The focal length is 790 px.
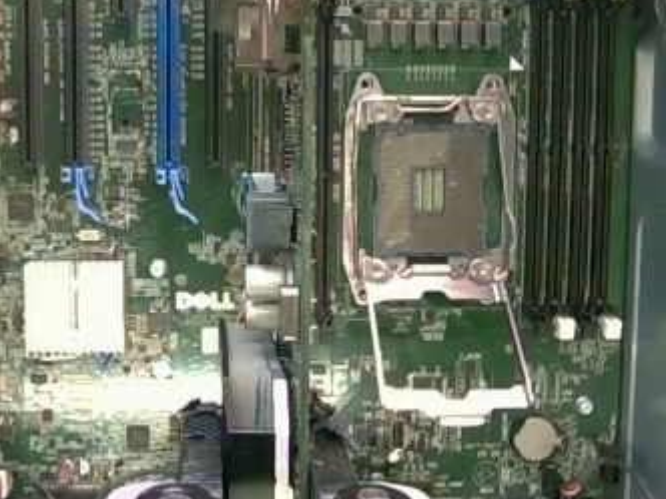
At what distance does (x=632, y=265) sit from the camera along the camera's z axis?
37.4cm

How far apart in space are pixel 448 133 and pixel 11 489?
0.26 meters

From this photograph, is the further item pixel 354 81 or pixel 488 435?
pixel 488 435

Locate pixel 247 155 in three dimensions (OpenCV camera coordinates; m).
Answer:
(-0.038, -0.042, 0.346)

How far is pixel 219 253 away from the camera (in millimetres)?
352

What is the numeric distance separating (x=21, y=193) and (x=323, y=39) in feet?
0.49

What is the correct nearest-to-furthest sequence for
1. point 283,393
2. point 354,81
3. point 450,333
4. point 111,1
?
1. point 283,393
2. point 111,1
3. point 354,81
4. point 450,333

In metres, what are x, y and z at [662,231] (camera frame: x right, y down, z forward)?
(0.137, -0.008, 0.354)

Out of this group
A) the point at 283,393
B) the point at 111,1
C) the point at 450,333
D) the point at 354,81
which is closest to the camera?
the point at 283,393

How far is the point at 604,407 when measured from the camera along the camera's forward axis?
0.39 m

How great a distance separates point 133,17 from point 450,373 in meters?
0.21

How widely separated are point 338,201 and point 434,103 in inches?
2.38

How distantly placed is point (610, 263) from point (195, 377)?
19.4cm

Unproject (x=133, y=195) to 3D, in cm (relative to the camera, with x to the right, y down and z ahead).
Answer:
(-8.9, -2.4, 34.3)

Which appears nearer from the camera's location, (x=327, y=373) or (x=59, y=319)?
(x=59, y=319)

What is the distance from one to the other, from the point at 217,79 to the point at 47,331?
0.14 meters

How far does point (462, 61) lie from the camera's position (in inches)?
13.99

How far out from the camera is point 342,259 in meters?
0.36

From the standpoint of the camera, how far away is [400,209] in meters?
0.36

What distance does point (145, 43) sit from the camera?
33.4 cm

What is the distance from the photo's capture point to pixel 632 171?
0.37 meters

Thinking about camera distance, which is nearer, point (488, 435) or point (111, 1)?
point (111, 1)

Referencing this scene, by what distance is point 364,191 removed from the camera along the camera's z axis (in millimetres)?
356
